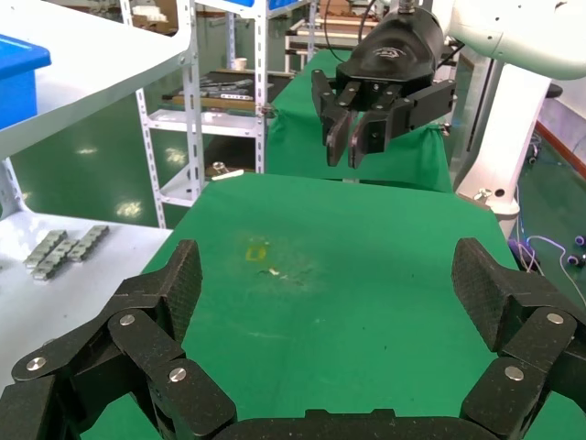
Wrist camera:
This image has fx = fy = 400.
Q1. please estimate depth for the surface at [557, 408]
Answer in cm. Digits only.
A1. 44.0

Q2. camera to the surface at [485, 174] distance pls
Answer in cm. Digits only.
A2. 195.5

Q3. I want the one farther from the camera, the surface at [126, 87] or the surface at [555, 241].
A3. surface at [555, 241]

